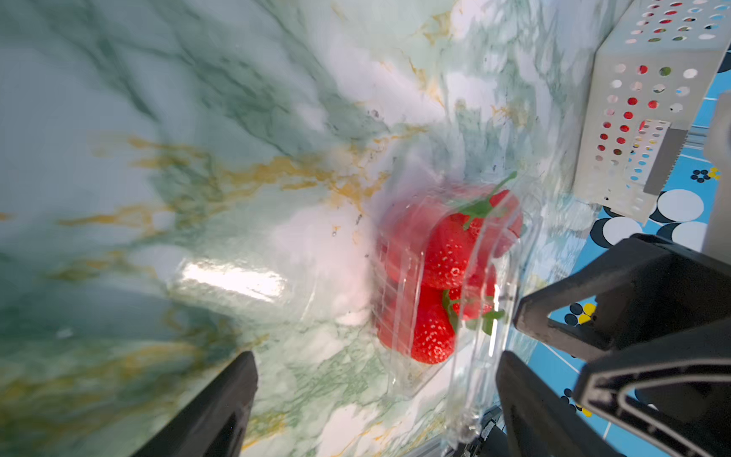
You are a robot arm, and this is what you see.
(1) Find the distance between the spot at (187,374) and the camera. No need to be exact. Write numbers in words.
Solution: Ten centimetres.
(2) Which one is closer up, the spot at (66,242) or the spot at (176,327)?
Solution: The spot at (66,242).
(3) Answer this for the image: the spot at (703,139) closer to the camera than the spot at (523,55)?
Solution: No.
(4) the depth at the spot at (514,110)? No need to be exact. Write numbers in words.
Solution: Eighteen centimetres.
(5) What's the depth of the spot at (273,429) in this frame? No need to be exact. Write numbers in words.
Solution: Fourteen centimetres.
